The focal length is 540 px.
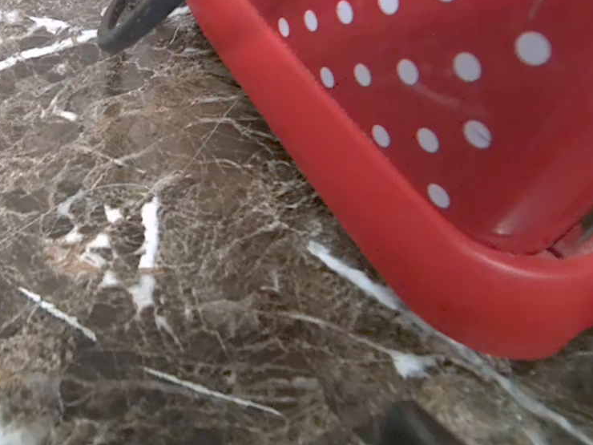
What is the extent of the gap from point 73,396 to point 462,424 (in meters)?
0.107

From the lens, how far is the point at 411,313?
0.191m

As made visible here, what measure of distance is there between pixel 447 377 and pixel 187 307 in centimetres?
7.5

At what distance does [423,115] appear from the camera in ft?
0.487

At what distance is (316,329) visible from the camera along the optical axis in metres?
0.181

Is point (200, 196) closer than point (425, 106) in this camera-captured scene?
No

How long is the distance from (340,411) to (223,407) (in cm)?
3.2

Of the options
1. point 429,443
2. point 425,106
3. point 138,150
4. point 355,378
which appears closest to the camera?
point 429,443

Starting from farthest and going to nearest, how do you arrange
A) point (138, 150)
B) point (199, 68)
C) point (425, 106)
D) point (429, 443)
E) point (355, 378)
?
point (199, 68)
point (138, 150)
point (355, 378)
point (425, 106)
point (429, 443)

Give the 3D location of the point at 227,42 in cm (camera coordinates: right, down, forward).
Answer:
(-2.6, -6.5, 20.5)

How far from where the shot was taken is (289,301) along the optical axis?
7.23 inches

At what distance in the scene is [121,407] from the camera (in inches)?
6.13

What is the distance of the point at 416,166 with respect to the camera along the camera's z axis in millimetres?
159

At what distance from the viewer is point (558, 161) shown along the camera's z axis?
134mm

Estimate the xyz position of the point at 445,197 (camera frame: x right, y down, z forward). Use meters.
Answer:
(0.035, -0.007, 0.157)

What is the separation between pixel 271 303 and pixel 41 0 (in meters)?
0.173

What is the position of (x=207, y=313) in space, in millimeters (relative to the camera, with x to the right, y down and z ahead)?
(-28, 26, 175)

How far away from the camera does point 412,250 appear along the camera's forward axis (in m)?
0.169

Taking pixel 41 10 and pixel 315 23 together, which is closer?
pixel 315 23

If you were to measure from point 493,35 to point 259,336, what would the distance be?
0.099m

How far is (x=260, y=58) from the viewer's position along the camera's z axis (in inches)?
7.54

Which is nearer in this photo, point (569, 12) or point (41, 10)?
point (569, 12)

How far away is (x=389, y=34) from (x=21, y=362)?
13.4 cm
